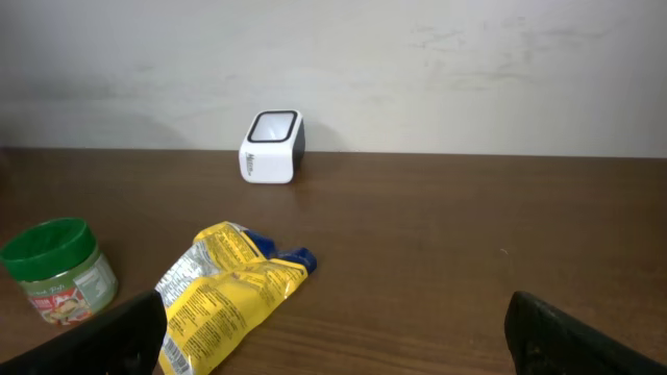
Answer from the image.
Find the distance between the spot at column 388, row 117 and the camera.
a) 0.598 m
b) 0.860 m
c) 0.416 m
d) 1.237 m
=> a)
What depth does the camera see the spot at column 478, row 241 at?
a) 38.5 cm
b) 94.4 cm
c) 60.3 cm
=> a)
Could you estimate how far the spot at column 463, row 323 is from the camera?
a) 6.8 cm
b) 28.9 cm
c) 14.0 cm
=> b)
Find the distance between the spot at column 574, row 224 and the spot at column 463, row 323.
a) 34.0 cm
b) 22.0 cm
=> b)
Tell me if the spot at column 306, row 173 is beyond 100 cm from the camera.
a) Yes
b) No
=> b)
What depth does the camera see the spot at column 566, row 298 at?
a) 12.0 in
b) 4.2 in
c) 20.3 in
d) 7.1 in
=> a)
